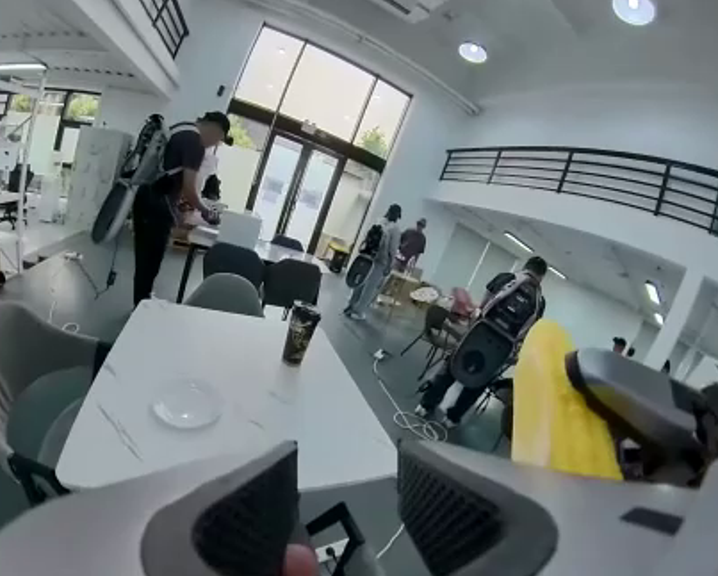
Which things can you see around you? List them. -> I can see a white table, a plate, a dark cup, a yellow corn cob, grippers, chairs, people with backpacks, cables, glass doors, black railings and ceiling lights.
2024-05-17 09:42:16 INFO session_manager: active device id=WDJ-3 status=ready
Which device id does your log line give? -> The device id in the log line is WDJ-3.
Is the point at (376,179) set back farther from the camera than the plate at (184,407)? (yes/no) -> Yes
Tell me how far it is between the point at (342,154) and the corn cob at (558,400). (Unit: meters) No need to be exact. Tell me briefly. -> 6.0 metres
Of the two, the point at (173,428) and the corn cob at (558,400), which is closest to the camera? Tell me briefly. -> The corn cob at (558,400) is in front.
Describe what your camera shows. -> A wrist-level view of a bright, high-ceilinged room shows a white table with a plate and a dark patterned cup, a yellow corn cob held in a gripper on the right, and several people, some wearing backpack-like gear, standing farther back.
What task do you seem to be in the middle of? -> A yellow corn cob is being held in a gripper near a table with a plate, perhaps to be set down there.
